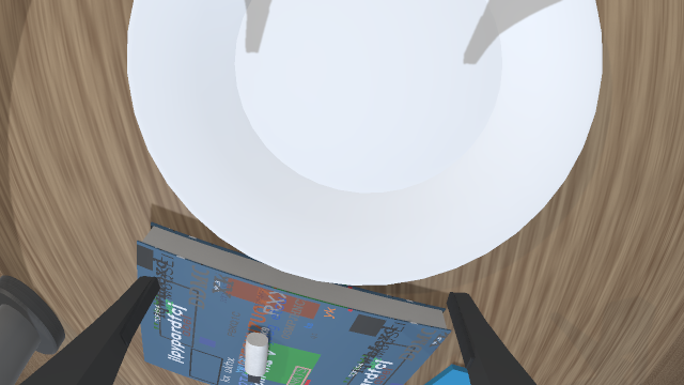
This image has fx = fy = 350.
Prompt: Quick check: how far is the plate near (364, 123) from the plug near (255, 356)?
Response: 14.5 centimeters

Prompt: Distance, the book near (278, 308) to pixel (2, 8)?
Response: 24.3 centimeters

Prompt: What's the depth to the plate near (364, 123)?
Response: 14.9 centimeters

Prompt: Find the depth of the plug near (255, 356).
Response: 18.8 centimeters

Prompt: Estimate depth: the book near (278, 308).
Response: 18.2 centimeters

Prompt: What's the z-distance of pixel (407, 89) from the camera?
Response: 14.1 centimeters

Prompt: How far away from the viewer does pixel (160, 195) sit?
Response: 17.1 centimeters

